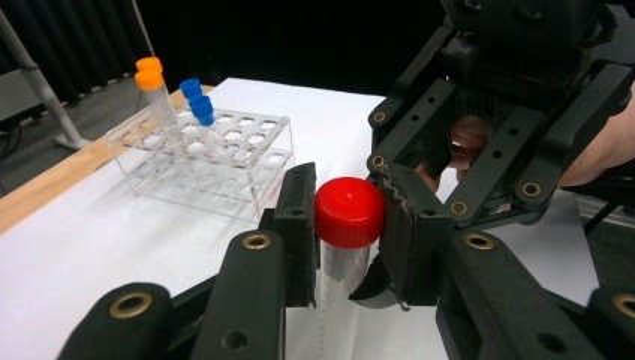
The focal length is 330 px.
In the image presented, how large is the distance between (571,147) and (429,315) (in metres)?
0.17

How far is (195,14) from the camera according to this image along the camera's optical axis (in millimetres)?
1284

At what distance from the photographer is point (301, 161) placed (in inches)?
14.70

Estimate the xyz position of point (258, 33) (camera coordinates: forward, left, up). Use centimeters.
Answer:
(114.2, 20.9, 51.7)

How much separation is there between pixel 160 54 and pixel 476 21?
4.858 feet

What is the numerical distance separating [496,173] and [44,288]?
13.06 inches

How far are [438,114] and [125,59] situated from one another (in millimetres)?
2616

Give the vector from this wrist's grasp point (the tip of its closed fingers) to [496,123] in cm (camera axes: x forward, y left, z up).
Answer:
(2.4, -6.6, 3.2)

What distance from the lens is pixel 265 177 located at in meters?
0.30

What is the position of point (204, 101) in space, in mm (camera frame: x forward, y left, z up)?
(246, 86, 60)

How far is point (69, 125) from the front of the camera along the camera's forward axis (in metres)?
1.51

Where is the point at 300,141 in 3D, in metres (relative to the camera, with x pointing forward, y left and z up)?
(0.404, 0.022, 0.048)

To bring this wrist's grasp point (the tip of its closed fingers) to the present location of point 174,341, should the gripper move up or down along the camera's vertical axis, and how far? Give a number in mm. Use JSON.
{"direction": "down", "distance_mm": 23}

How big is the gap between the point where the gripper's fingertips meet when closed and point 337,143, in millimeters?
290

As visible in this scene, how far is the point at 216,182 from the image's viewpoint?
0.34 meters

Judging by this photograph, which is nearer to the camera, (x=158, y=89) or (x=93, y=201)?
(x=158, y=89)

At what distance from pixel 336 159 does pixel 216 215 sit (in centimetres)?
14.5

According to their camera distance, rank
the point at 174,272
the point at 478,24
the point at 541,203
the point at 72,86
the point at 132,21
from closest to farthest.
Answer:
1. the point at 541,203
2. the point at 478,24
3. the point at 174,272
4. the point at 72,86
5. the point at 132,21

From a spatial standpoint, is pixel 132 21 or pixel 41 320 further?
pixel 132 21

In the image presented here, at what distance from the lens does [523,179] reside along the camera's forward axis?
10.6 cm

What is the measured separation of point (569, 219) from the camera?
0.944 ft

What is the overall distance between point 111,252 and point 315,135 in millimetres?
252

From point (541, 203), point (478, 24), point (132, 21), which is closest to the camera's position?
point (541, 203)

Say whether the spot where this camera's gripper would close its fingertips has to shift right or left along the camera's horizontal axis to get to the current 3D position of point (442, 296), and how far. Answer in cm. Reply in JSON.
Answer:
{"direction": "right", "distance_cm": 1.9}

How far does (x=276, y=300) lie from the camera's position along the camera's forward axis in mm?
54

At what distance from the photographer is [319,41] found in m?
0.98
